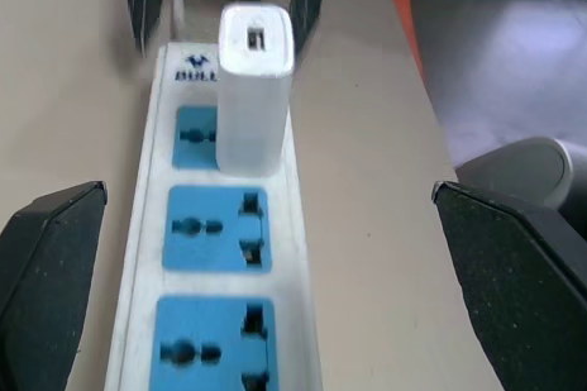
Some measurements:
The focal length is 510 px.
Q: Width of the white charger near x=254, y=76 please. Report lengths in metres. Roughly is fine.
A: 0.02 metres
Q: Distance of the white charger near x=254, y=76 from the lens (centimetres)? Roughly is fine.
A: 15 centimetres
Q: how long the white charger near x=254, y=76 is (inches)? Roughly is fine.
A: 2 inches
